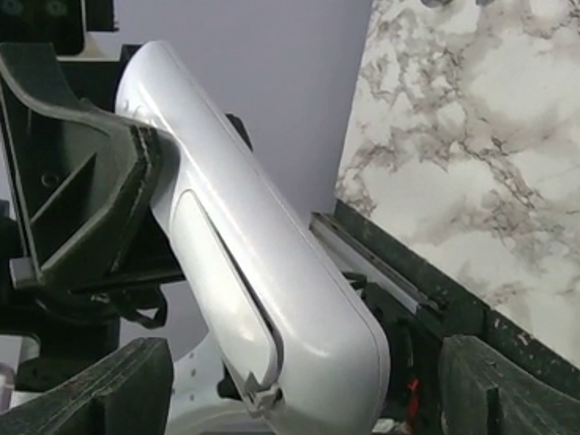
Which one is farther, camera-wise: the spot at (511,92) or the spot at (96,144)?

The spot at (511,92).

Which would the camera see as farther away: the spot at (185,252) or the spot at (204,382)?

The spot at (204,382).

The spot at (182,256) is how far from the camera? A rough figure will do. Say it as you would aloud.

Seven inches.

